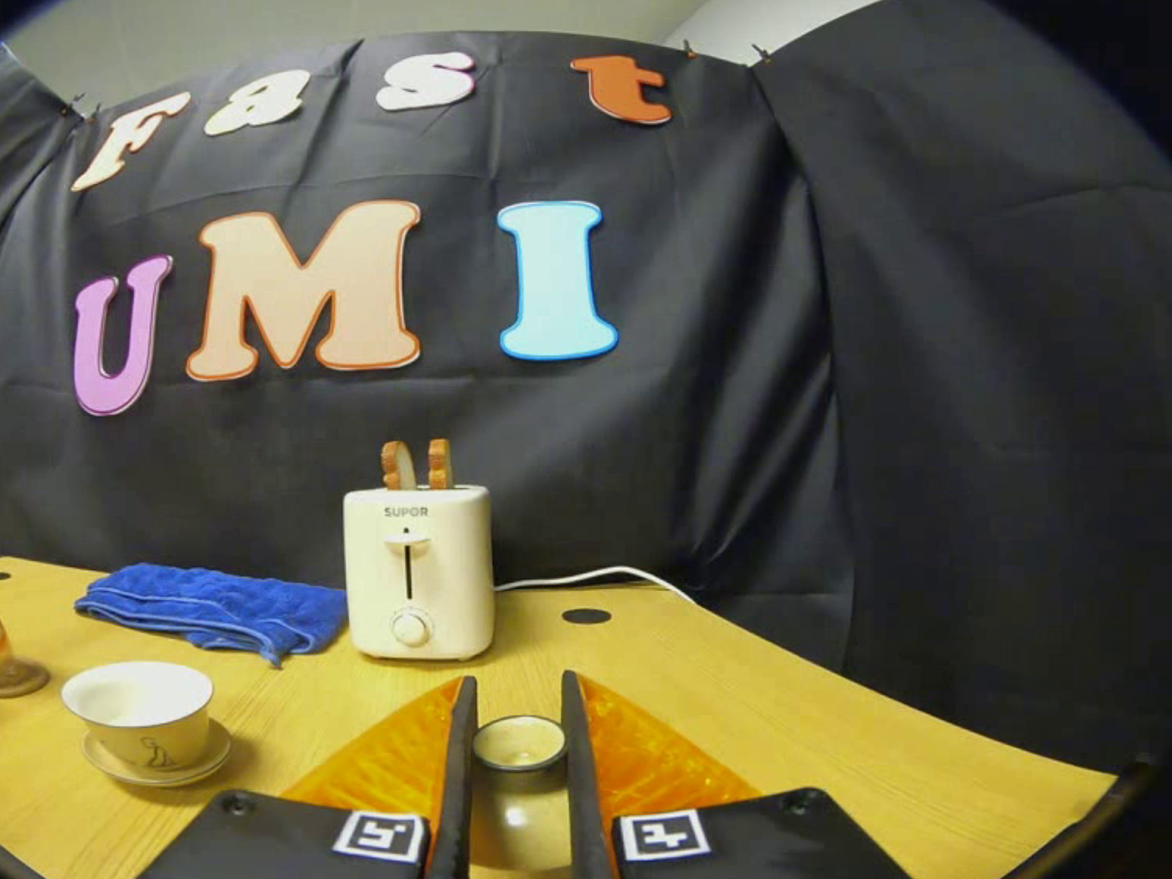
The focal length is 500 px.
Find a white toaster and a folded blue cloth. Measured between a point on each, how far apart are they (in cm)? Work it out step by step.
White toaster: pixel (418, 572), depth ≈ 42.2 cm
Folded blue cloth: pixel (212, 607), depth ≈ 44.5 cm
Gap in the image plane ≈ 25.1 cm
Depth gap = 44.5 - 42.2 = 2.3 cm
Distance = √(gap in the image plane² + depth gap²) = √(25.1² + 2.3²) = 25.2 cm
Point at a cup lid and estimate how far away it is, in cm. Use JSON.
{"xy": [518, 744], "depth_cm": 11.1}
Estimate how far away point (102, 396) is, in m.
0.69
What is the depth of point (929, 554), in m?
0.57
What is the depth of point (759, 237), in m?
0.77
